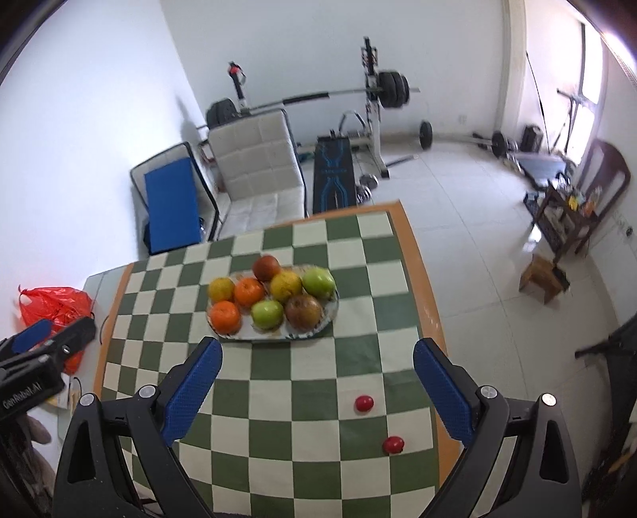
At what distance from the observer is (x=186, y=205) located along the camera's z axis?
3.285 ft

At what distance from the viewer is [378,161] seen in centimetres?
183.5

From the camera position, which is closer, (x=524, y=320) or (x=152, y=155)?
(x=524, y=320)

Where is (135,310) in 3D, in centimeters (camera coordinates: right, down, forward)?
(-50.3, 11.0, 54.0)

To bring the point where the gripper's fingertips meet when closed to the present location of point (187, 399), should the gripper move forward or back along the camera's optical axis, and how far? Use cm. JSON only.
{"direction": "back", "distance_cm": 5.6}

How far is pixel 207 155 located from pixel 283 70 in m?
0.95

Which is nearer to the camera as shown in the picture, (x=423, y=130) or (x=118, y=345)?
(x=118, y=345)

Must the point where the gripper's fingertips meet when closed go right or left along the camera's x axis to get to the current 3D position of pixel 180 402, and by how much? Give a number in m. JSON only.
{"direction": "left", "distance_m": 0.049}

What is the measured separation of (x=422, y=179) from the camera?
1701 millimetres

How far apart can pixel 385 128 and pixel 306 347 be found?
223.6cm

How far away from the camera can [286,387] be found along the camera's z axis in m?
0.39

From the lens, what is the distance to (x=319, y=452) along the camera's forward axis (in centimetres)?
31.6

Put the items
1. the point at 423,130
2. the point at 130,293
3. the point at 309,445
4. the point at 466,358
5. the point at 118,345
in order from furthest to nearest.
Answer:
the point at 423,130, the point at 466,358, the point at 130,293, the point at 118,345, the point at 309,445

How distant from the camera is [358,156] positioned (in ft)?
6.59

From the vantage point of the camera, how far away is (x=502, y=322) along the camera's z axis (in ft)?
3.29

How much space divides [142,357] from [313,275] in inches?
18.21

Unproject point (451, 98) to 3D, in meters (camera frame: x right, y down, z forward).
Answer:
(1.266, -1.608, 1.617)

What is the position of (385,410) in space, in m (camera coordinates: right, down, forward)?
(0.111, 0.226, 0.340)

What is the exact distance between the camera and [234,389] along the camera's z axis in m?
0.40

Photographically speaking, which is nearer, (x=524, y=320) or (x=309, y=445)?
(x=309, y=445)

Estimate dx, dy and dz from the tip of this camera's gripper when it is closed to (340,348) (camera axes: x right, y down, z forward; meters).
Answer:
(0.041, 0.100, 0.286)

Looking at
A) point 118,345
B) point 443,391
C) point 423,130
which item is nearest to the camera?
point 443,391

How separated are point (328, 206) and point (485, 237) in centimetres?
105.9

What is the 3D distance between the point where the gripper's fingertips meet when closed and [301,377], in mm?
306

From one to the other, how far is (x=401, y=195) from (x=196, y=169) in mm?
1334

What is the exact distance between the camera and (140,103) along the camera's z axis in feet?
3.05

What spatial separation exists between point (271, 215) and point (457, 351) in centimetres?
108.6
